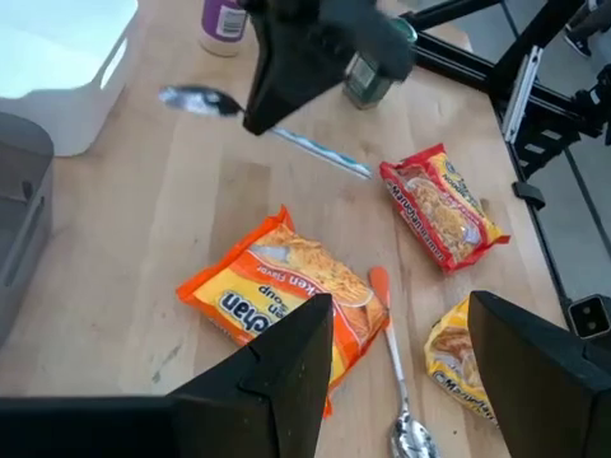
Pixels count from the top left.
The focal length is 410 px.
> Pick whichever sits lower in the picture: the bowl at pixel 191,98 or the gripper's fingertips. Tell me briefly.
The gripper's fingertips are lower in the picture.
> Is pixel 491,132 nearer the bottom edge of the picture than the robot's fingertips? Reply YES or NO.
NO.
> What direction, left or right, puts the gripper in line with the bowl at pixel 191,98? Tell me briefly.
To grasp the bowl at pixel 191,98, the jaws have to slide left.
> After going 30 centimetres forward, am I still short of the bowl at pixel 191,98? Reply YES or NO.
NO
